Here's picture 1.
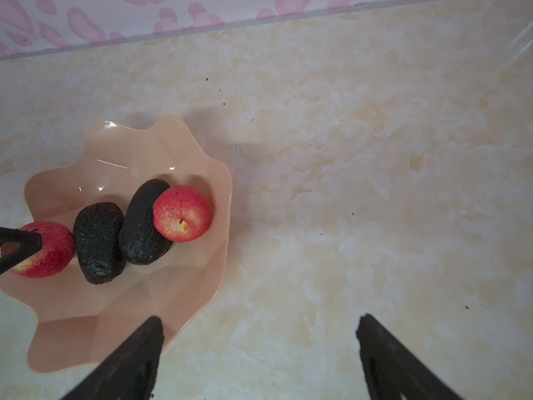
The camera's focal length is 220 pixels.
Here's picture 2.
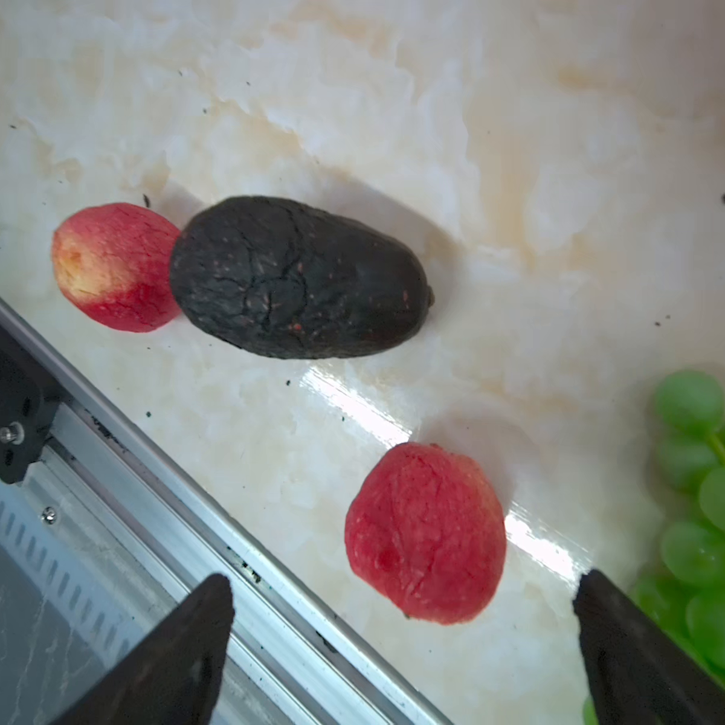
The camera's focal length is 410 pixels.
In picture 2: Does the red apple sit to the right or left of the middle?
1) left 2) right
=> 1)
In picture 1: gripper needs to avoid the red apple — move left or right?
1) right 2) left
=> 1)
